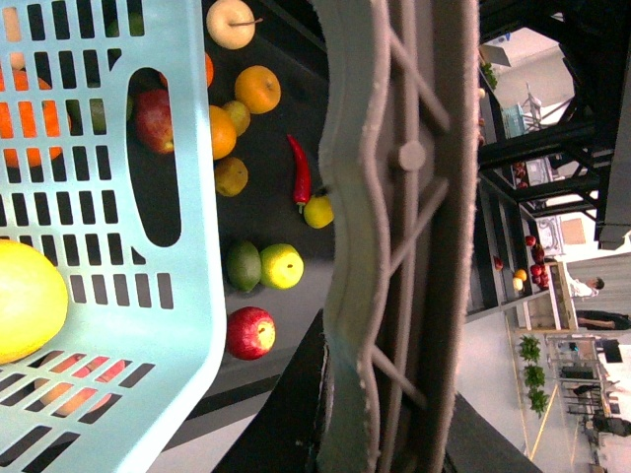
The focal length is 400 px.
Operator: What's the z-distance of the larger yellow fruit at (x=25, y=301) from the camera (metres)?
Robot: Somewhere near 0.217 meters.
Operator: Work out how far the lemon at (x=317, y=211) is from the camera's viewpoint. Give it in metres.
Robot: Looks like 0.759 meters.
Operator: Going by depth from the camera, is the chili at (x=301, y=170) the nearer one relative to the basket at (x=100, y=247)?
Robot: nope
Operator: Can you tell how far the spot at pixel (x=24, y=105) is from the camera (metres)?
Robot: The camera is 0.230 meters from the spot at pixel (x=24, y=105).
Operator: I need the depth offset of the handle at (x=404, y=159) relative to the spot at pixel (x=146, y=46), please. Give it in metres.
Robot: That's about -0.145 meters.
